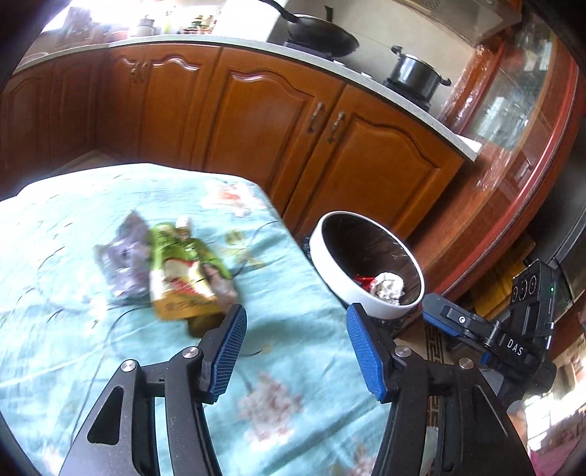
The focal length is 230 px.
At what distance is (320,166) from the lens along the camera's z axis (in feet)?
2.32

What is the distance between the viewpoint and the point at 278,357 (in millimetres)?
189

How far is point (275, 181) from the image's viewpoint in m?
0.78

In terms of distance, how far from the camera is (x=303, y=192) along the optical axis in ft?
2.56

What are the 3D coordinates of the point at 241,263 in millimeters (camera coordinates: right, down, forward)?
(-64, 15, 250)

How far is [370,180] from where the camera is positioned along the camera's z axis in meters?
0.69

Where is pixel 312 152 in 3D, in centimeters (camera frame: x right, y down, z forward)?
(4.5, -31.7, 68.5)

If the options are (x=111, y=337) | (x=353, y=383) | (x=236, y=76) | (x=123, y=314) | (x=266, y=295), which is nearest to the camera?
(x=111, y=337)

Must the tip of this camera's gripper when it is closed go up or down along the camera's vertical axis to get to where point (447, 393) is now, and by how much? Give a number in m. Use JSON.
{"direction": "down", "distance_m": 0.019}

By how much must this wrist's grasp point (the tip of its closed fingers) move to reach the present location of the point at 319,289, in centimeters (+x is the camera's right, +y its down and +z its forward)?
(2.5, 1.1, 13.4)

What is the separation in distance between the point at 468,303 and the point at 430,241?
23.73 inches

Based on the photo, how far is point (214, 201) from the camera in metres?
0.31

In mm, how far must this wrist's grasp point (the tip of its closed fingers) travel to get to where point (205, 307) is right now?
67

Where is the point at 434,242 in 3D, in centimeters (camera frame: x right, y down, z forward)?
(49.4, -2.8, 72.1)

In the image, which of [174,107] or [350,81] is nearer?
[350,81]

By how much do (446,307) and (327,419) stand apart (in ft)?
0.45

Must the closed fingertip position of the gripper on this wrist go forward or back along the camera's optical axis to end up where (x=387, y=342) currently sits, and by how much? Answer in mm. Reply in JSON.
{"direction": "back", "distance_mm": 46}

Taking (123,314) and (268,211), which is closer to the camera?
(123,314)

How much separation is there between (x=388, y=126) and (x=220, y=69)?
1.950 feet

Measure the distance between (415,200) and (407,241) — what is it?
0.832 ft

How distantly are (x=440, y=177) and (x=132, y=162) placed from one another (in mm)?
1381

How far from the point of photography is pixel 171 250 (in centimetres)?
17.7

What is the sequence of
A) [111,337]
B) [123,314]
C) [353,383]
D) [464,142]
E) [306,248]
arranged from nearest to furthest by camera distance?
1. [111,337]
2. [123,314]
3. [353,383]
4. [306,248]
5. [464,142]

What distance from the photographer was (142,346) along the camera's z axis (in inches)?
5.66

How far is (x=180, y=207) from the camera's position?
275 millimetres

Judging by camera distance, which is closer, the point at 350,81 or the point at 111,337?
the point at 111,337

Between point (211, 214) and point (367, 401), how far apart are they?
11.45 inches
